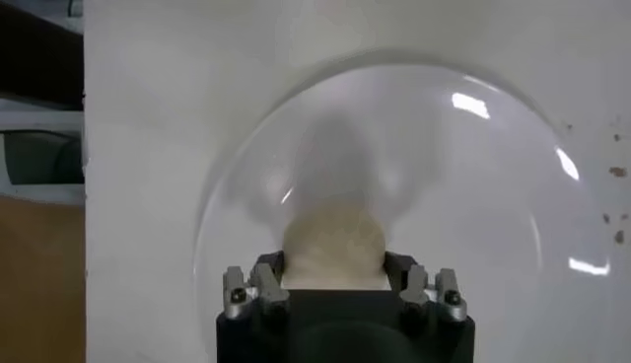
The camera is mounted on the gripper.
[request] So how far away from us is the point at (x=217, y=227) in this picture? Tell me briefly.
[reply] I'd estimate 23.2cm.
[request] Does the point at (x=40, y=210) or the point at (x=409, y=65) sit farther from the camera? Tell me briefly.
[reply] The point at (x=40, y=210), by depth.
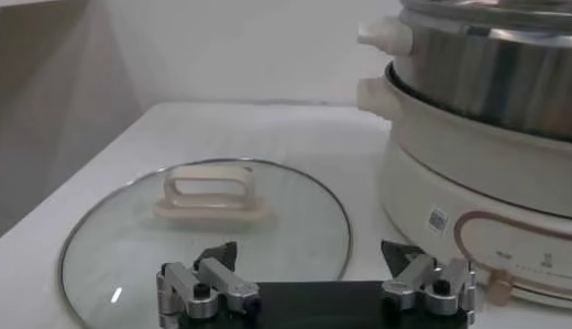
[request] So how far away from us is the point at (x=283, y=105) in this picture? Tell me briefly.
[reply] I'd estimate 71.1cm.
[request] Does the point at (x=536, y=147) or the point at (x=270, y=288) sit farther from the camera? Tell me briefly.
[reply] The point at (x=536, y=147), by depth.
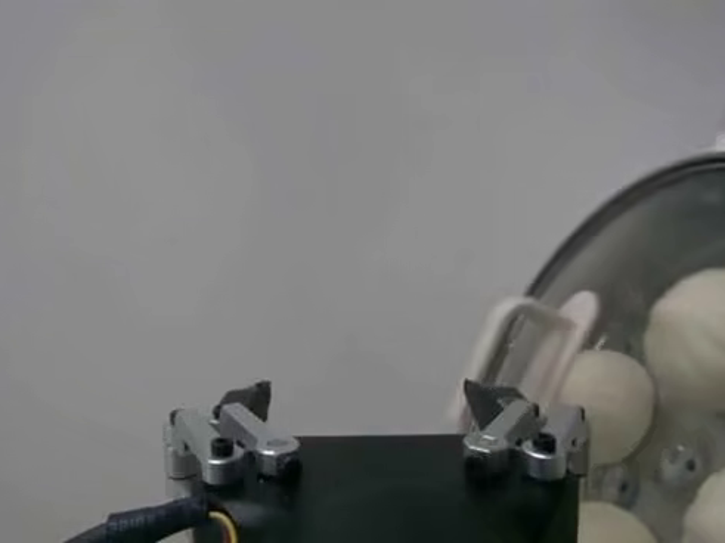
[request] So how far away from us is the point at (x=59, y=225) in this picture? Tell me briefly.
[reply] I'd estimate 57.6cm.
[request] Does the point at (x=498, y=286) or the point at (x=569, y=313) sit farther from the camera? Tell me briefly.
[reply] The point at (x=498, y=286), by depth.
